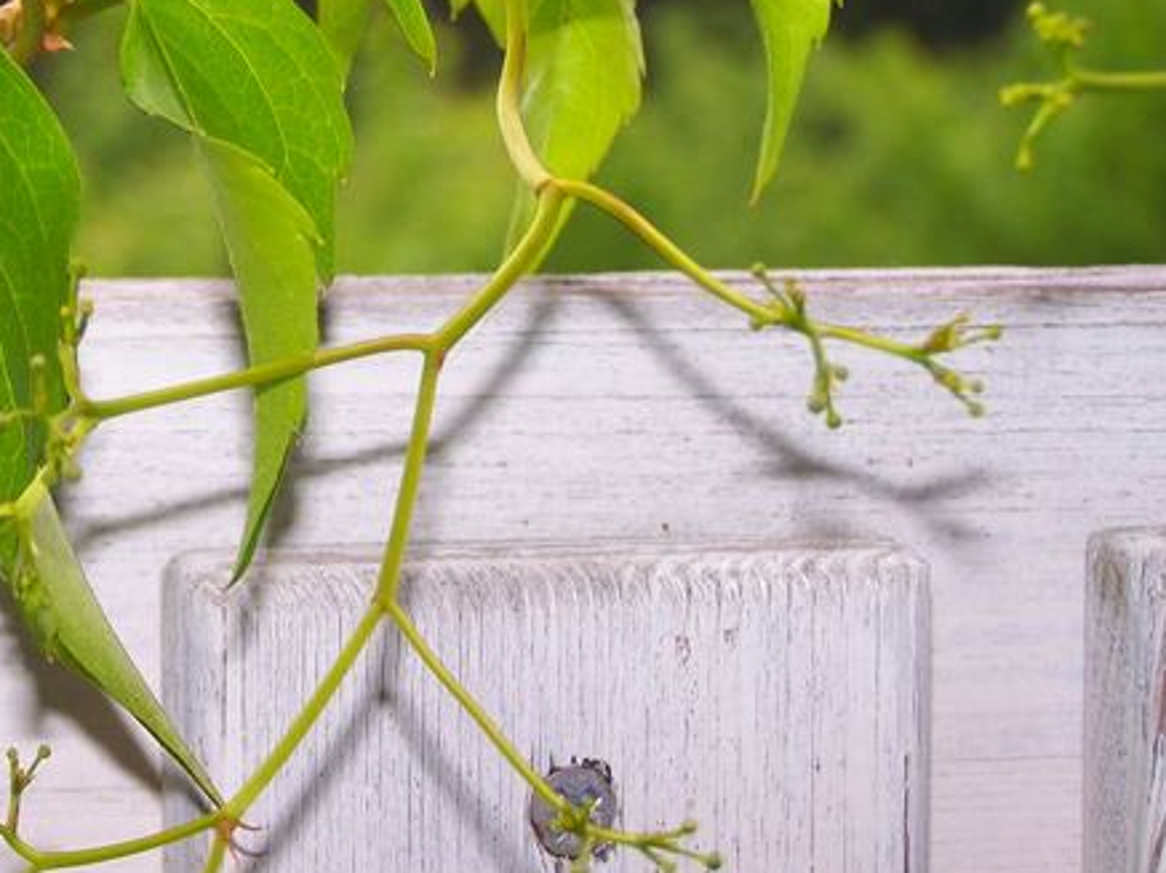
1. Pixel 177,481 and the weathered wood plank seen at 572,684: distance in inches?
1.8 in.
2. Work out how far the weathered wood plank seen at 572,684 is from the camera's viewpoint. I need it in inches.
12.3 in.
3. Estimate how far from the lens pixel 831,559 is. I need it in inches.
12.4 in.
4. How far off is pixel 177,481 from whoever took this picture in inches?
12.7 in.
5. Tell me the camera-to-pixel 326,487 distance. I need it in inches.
12.6 in.
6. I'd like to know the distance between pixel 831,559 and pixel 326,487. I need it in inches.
2.1 in.
